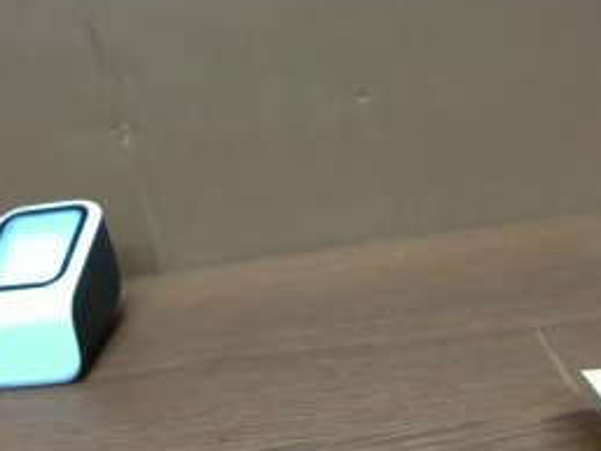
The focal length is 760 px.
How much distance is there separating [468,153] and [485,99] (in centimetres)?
4.4

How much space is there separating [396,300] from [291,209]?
0.461 feet

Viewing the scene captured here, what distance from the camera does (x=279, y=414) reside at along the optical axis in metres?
0.430

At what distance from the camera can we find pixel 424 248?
1.992ft

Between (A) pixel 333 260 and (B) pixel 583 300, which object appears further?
(A) pixel 333 260

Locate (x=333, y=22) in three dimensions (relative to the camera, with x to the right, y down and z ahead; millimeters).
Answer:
(25, -150, 575)

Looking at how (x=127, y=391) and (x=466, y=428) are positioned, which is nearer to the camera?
(x=466, y=428)

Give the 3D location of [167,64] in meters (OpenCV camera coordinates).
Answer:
(-0.102, -0.123, 0.594)

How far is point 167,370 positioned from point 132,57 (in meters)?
0.247

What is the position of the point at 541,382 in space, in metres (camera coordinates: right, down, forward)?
(0.134, 0.087, 0.414)

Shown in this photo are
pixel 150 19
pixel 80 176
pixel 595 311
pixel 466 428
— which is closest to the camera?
pixel 466 428

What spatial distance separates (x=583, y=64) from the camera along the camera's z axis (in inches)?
22.76

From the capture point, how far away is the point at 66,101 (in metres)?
0.609

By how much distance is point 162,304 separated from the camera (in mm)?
595

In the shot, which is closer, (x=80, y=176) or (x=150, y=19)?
(x=150, y=19)

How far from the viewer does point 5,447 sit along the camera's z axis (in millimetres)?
447

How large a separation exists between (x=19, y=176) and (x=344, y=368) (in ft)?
1.103

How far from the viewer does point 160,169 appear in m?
0.626

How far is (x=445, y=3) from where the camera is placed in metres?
0.566

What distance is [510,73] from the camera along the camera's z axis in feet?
1.910

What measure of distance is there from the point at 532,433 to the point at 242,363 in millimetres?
195

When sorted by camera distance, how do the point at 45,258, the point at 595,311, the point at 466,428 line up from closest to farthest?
the point at 466,428 → the point at 595,311 → the point at 45,258

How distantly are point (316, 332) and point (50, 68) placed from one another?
296 mm
